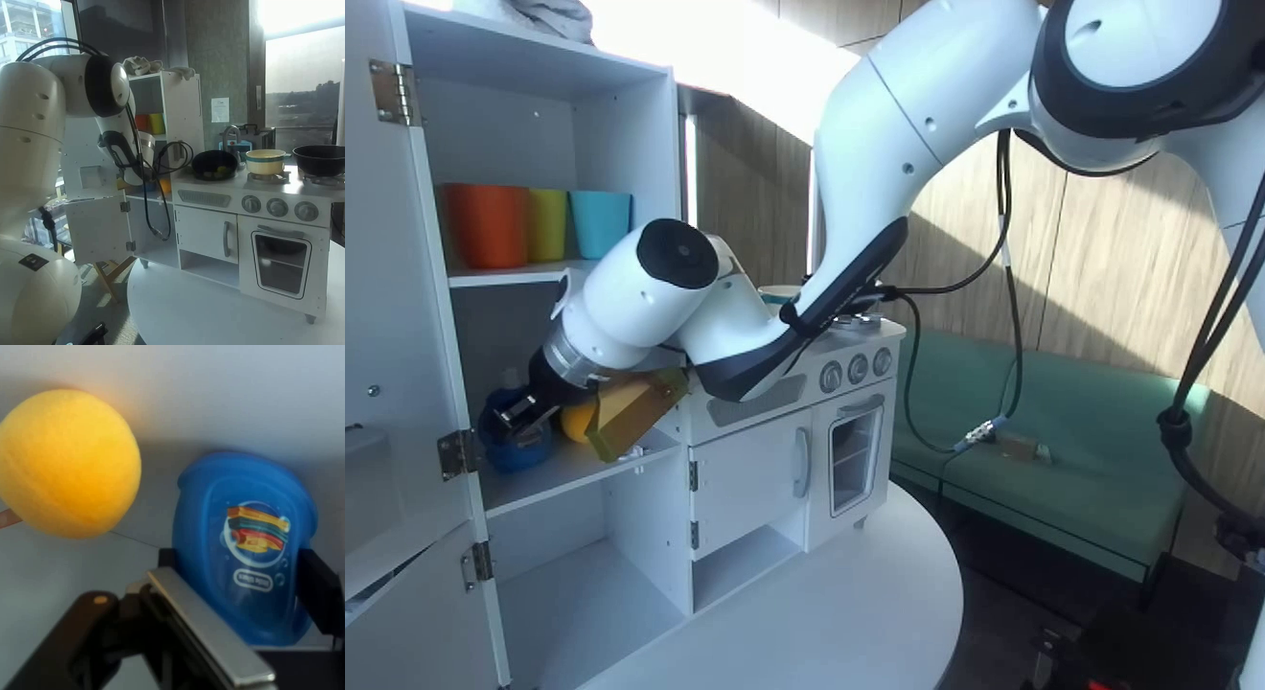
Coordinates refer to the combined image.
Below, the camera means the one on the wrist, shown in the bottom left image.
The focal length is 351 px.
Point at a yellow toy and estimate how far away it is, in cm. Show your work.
Pixel: (64, 464)
Endpoints: (4, 418), (129, 508)
Size in the image = √((129 − 4)² + (508 − 418)²) = 154 px
Physical size ≈ 6.3 cm
Distance from the camera = focal length × physical size / size in the image = 351 × 6.3 / 154 = 14.4 cm
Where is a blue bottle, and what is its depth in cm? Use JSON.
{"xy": [237, 488], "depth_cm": 15.3}
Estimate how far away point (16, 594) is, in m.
0.29
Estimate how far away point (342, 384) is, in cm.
12.5
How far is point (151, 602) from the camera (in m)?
0.11
